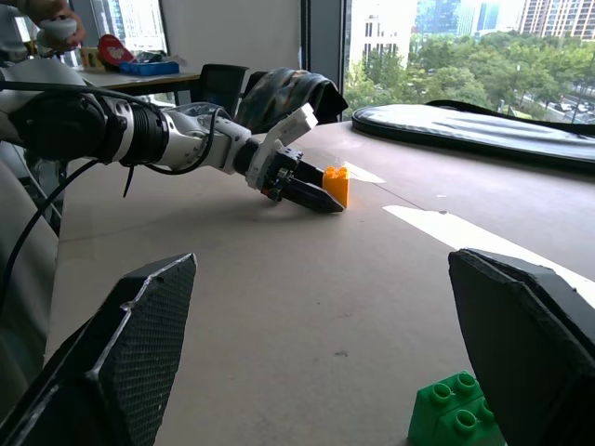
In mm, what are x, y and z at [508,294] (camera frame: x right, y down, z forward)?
(43, 14, 72)

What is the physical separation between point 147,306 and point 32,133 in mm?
304

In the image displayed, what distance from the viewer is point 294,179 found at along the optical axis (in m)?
0.419

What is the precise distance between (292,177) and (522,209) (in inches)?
10.53

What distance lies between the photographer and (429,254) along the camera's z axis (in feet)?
1.133

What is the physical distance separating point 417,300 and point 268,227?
0.175 meters

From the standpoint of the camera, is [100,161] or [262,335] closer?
[262,335]

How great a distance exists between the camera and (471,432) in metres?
0.155

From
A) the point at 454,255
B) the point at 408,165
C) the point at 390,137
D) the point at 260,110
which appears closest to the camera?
the point at 454,255

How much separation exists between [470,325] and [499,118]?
2.575 ft

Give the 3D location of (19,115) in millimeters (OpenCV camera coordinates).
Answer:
(-218, -86, 290)

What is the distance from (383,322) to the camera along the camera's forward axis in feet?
0.884

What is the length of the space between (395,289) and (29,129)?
0.326 meters

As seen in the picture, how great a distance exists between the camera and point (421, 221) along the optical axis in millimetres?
402

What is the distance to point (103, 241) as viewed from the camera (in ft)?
1.198

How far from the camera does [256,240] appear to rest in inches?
14.73

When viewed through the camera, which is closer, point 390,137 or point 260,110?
point 390,137

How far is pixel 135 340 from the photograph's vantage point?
0.066 m

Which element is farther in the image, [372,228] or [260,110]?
[260,110]

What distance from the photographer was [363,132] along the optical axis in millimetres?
755

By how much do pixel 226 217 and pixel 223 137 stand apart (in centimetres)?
9.4

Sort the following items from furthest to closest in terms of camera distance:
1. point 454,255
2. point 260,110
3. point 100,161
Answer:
point 260,110, point 100,161, point 454,255

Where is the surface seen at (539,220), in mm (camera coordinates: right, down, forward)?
(268, -2, 393)
